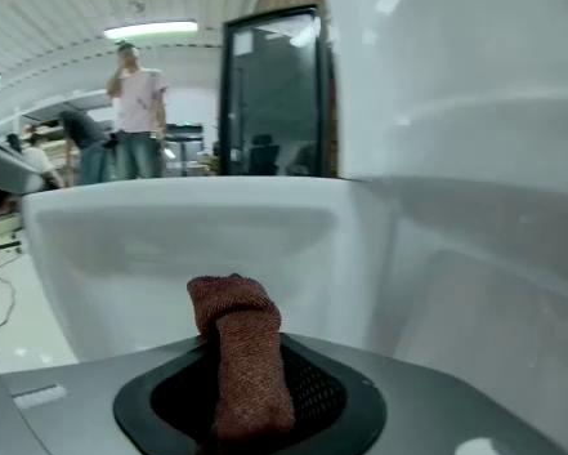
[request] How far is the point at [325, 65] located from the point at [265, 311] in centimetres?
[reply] about 66.8 centimetres
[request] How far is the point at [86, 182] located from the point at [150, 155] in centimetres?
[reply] about 130.7 centimetres
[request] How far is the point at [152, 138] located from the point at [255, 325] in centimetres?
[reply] about 172.8 centimetres
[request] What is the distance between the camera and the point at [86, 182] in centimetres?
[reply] about 157.9 centimetres
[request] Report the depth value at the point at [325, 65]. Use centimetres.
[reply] about 48.5 centimetres
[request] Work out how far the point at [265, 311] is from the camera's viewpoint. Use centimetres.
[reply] about 9.1 centimetres
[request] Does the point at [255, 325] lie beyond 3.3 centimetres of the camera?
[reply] yes
